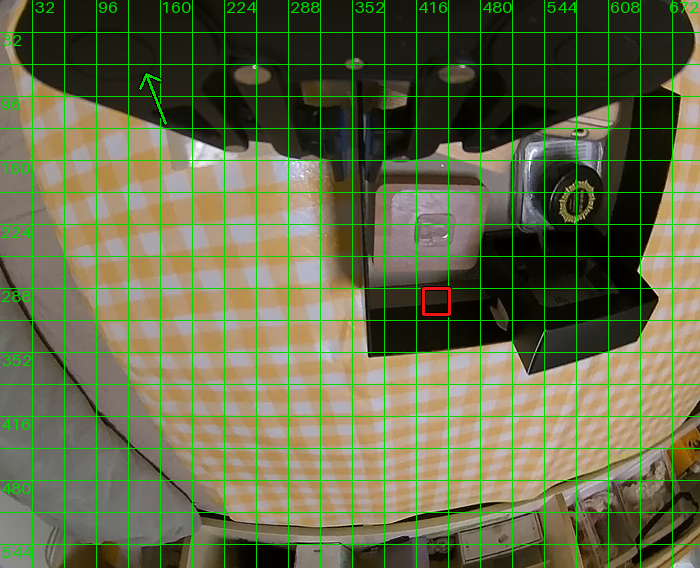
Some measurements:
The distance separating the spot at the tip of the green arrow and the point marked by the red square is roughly 22.3 centimetres.
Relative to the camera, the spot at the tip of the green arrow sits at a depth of 4.7 centimetres.
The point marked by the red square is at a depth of 24.1 centimetres.
